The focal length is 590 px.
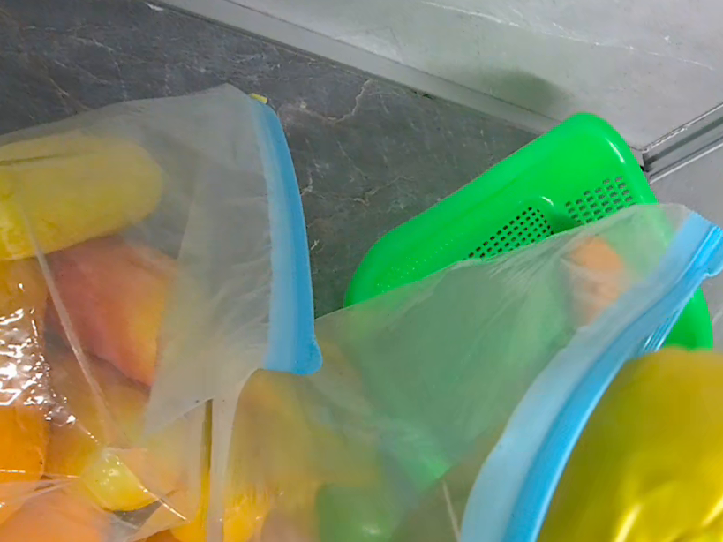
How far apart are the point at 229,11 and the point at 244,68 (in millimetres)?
49

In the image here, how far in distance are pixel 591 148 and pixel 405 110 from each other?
0.174 m

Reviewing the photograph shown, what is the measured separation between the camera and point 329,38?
547mm

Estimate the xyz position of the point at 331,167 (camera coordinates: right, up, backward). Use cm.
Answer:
(-1.7, 7.5, -49.9)

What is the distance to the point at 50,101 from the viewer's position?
16.49 inches

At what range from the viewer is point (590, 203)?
0.582 metres

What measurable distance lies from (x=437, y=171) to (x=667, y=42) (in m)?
0.277

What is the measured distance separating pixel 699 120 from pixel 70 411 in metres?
0.753

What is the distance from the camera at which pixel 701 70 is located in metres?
0.627

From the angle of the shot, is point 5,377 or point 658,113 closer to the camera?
point 5,377

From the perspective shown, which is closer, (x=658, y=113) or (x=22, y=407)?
(x=22, y=407)

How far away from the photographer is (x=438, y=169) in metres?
0.559

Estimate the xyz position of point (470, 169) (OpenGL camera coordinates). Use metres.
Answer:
(0.110, 0.092, -0.583)

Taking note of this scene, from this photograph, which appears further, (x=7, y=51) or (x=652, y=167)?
(x=652, y=167)

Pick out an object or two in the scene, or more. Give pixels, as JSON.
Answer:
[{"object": "zip-top bag", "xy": [434, 343]}]

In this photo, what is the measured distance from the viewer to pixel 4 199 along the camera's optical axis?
0.265 meters

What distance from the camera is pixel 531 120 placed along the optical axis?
665 mm

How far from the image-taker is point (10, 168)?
26.8 centimetres
